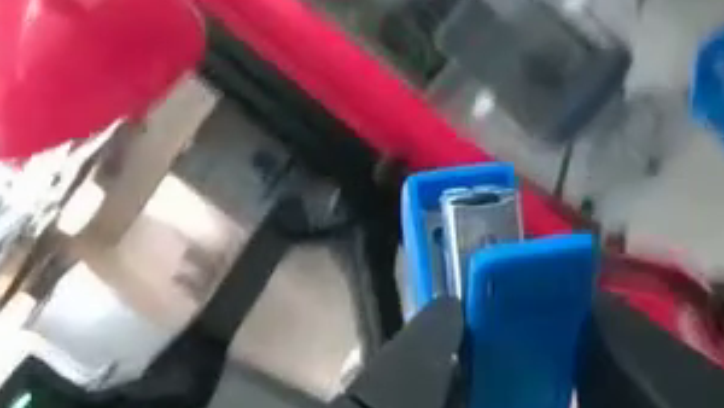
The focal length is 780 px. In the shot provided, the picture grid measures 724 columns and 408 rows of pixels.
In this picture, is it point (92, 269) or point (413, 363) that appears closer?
point (413, 363)

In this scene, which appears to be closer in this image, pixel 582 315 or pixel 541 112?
pixel 582 315

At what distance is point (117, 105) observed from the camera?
28.9 cm

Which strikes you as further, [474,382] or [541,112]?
[541,112]

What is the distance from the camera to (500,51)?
11.080 ft

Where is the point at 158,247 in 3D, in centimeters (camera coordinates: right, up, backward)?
(-91.1, -19.6, -365.6)

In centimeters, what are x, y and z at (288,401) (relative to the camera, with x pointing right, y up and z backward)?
(-15.8, -44.1, -177.5)

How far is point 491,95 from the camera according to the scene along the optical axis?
133.31 inches

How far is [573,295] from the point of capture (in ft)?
0.295

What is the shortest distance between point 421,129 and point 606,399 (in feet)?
0.573

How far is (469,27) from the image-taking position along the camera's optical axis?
3384mm

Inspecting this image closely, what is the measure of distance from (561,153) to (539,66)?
0.402 meters

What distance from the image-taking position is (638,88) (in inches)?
151.06

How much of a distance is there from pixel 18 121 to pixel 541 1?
3.334 metres

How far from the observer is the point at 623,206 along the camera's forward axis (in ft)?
10.200

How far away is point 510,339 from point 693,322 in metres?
0.188

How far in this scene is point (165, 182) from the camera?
3672 mm

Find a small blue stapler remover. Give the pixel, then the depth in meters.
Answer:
[498, 312], 0.090 meters
